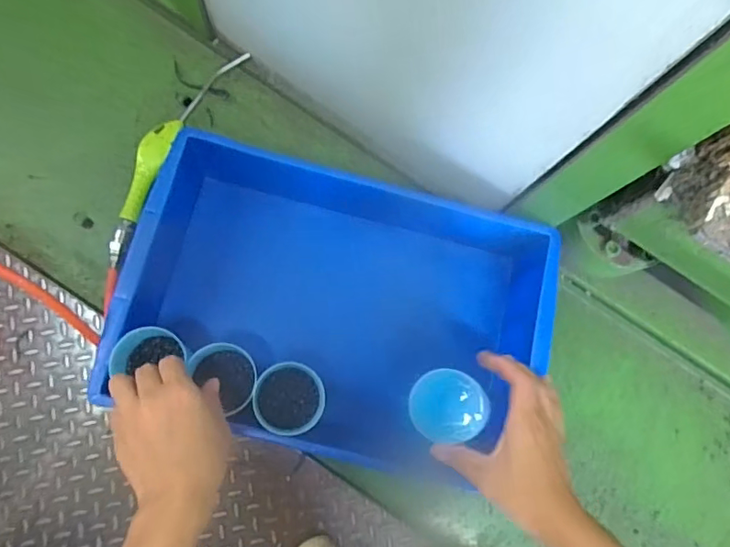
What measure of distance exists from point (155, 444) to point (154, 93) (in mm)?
435

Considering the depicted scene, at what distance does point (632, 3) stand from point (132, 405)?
16.95 inches

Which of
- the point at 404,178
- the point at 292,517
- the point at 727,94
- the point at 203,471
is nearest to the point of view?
the point at 727,94

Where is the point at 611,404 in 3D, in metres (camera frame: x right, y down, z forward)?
(0.295, 0.157, 0.631)

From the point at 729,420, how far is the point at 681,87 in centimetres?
49.3

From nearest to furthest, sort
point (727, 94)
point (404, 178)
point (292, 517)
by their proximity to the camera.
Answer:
point (727, 94) < point (404, 178) < point (292, 517)

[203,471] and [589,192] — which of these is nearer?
[203,471]

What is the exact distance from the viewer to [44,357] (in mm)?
936

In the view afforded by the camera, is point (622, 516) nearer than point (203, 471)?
No

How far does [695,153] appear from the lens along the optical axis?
0.389 metres

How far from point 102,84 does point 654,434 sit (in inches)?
30.52

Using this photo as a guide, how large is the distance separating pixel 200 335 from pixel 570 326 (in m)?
0.428

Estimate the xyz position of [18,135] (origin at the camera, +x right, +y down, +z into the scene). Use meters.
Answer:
(-0.392, -0.156, 0.596)

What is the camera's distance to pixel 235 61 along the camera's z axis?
0.629 meters

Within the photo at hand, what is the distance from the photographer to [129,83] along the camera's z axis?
0.621 meters

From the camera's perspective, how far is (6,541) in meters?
0.883

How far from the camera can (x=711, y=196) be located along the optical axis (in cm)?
35.1

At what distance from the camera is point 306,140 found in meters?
0.641

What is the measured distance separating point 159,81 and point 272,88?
13.3 cm

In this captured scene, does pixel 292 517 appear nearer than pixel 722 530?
No

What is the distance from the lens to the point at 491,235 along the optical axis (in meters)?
0.571

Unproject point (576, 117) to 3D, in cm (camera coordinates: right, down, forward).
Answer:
(16.2, -11.9, 40.4)

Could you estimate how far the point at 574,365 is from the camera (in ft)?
2.066
